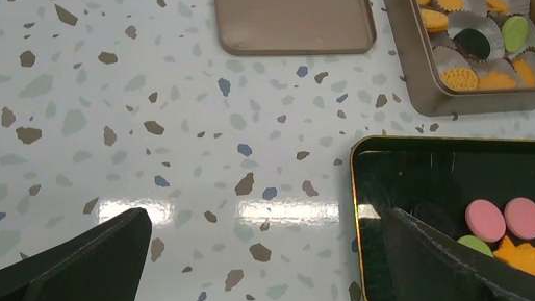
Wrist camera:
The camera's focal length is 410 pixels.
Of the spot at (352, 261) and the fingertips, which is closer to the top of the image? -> The fingertips.
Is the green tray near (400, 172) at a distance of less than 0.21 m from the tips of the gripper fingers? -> No.
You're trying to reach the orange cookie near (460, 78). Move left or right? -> right
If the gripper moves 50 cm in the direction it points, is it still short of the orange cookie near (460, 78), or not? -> No.
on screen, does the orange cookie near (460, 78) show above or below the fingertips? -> Above.
